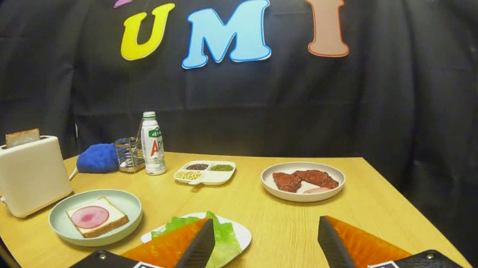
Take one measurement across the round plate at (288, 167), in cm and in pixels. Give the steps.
Real size ≈ 18.6 cm
Opposite edges: (261, 182), (345, 182)
Size in pixels = 345 - 261 = 84 px
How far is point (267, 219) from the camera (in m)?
0.333
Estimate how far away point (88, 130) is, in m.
0.895
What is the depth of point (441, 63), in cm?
49.8
